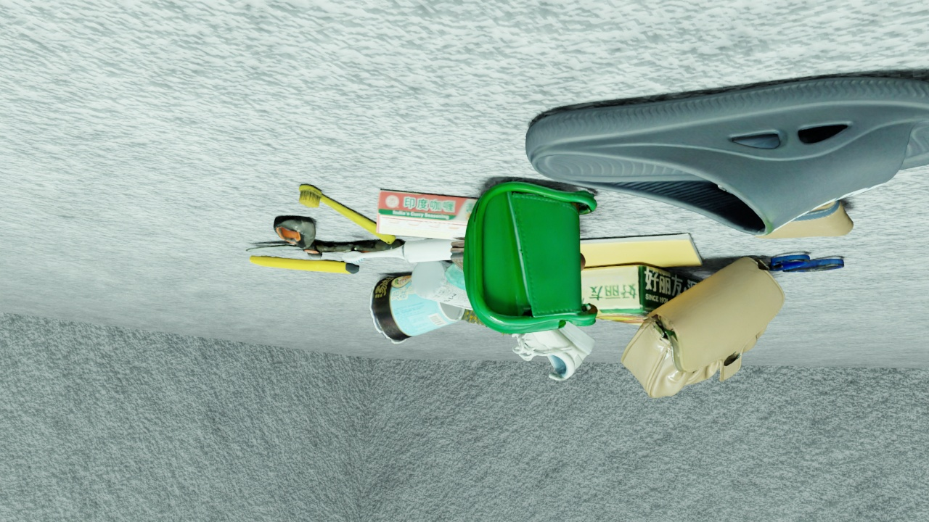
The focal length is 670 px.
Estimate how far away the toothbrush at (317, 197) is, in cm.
71.0
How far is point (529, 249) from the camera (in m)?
0.561
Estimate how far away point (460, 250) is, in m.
0.682
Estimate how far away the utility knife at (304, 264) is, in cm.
88.4
